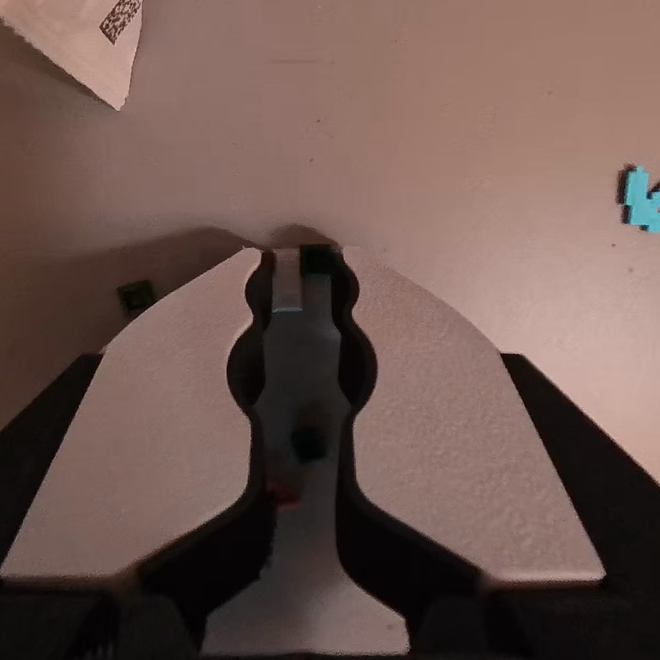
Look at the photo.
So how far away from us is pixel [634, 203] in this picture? about 147 mm
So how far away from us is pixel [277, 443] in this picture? about 157 mm
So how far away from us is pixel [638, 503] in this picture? about 75 mm
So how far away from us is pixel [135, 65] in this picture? about 137 mm
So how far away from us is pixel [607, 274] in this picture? about 153 mm
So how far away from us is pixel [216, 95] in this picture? about 140 mm
